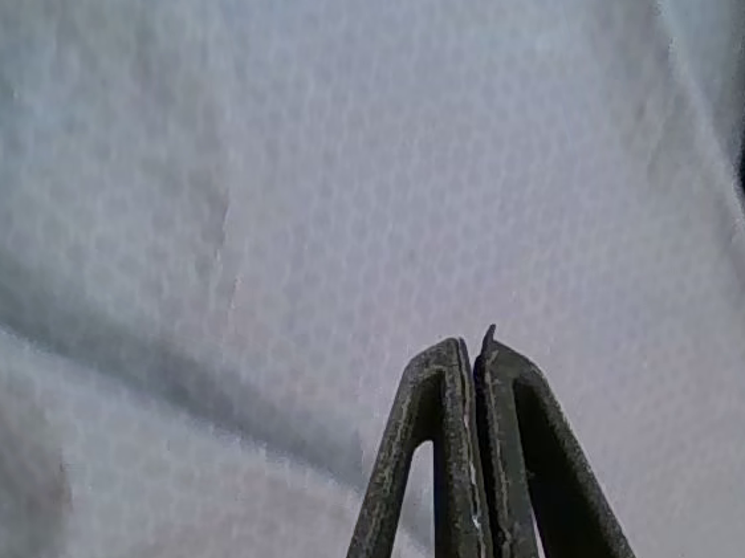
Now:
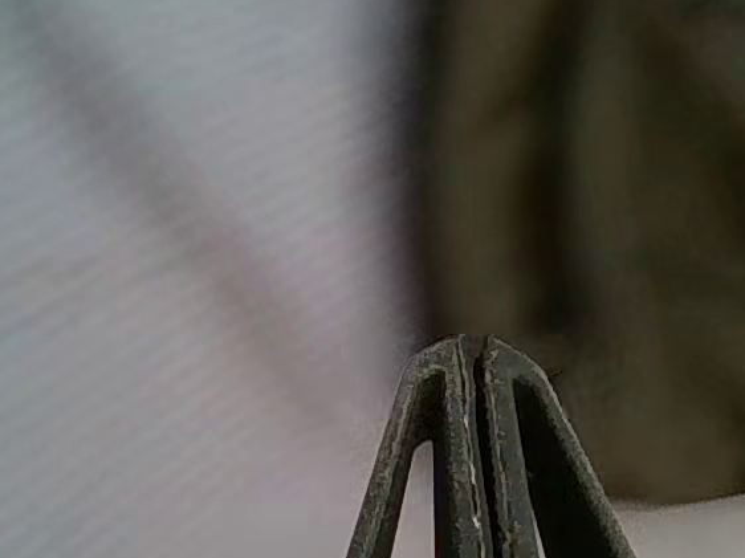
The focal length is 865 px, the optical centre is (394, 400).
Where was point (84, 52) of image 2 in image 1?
out of view
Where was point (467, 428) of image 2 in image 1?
on the gripper
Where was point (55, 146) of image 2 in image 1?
out of view
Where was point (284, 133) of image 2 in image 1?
out of view
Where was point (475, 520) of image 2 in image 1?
on the gripper
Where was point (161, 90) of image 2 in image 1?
out of view
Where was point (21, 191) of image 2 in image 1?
out of view
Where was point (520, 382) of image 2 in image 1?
on the gripper
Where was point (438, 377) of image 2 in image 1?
on the gripper
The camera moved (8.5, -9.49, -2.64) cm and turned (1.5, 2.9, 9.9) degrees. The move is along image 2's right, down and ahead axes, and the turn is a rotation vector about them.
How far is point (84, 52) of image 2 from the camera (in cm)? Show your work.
In image 1: out of view, so can't triangulate
Estimated depth ≈ 30.2 cm
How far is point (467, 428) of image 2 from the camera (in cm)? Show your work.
In image 1: it moves with the camera, so can't triangulate
Estimated depth ≈ 10.5 cm
